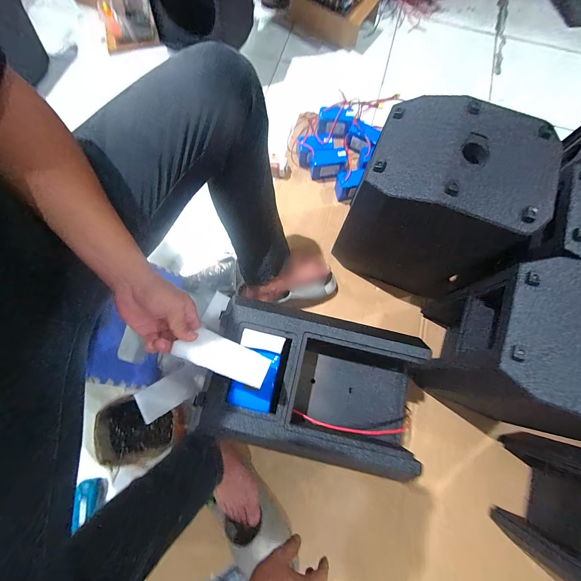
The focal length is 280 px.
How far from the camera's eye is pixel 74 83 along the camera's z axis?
109.4cm

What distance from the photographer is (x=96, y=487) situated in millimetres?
647

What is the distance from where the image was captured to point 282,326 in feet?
1.552

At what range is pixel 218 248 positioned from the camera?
0.809 metres

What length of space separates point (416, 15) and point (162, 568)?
1.950 meters

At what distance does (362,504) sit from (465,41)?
1688mm

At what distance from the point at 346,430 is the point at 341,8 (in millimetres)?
1381

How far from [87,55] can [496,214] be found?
1478 millimetres

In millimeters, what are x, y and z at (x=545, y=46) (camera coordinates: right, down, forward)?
(1045, -999, 1130)

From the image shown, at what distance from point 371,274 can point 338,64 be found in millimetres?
866

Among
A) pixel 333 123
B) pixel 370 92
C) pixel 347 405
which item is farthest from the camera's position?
pixel 370 92

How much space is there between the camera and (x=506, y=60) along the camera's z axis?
1150mm

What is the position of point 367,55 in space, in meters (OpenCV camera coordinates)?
(0.299, -0.910, 1.068)

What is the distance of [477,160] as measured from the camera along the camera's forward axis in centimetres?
47.7

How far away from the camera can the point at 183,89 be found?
400 millimetres

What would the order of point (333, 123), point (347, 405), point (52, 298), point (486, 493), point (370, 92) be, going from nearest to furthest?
point (52, 298) → point (347, 405) → point (486, 493) → point (333, 123) → point (370, 92)

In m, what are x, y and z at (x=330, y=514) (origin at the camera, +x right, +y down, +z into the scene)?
(0.098, 0.546, 0.671)

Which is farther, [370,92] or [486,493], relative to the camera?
[370,92]

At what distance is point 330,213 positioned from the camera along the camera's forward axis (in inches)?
34.85

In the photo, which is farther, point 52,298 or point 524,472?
point 524,472

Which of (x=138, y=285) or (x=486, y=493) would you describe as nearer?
(x=138, y=285)

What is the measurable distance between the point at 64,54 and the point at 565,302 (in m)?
1.689

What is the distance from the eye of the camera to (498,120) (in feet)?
1.620
